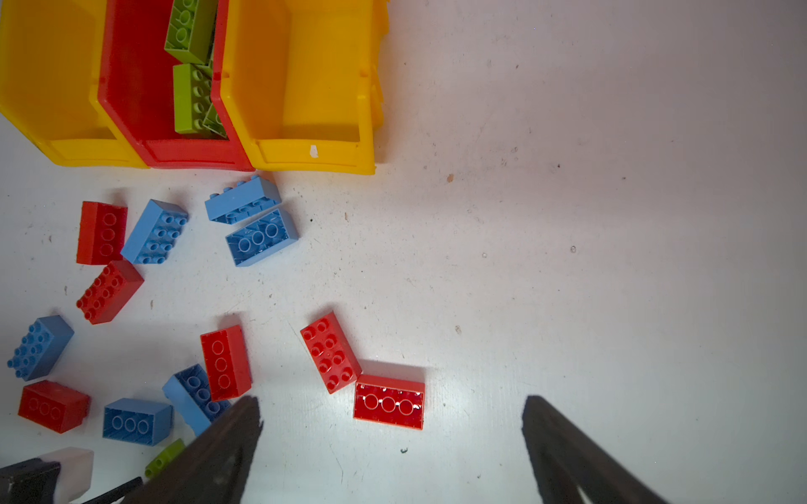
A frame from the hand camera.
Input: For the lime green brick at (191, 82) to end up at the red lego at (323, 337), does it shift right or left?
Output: right
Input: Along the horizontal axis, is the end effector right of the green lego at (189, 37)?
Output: yes
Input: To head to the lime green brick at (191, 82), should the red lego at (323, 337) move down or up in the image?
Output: up
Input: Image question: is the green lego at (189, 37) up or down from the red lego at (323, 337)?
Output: up
